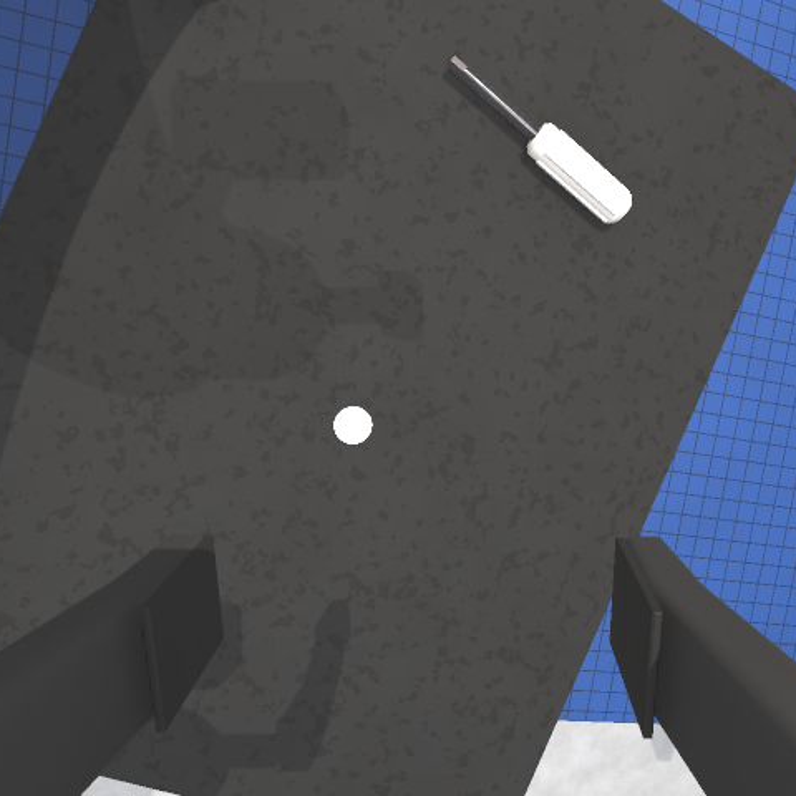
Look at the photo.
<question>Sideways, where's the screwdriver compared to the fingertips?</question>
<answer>The arm's lateral step to align the jaws with the screwdriver is 63 mm right.</answer>
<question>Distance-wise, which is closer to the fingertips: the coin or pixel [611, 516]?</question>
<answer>From the fingertips, the nearer of the coin and pixel [611, 516] is the coin.</answer>
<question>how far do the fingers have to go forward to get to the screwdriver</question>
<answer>The gripper's remaining advance to be level with the screwdriver is 300 mm.</answer>
